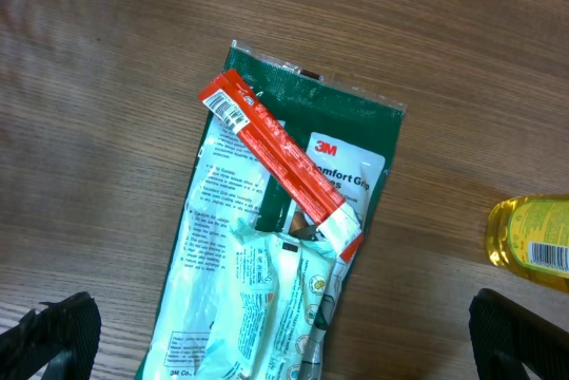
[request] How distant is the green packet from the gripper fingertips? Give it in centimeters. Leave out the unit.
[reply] 18.7
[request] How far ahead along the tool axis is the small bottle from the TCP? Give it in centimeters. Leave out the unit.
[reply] 11.1
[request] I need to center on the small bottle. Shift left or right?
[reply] right
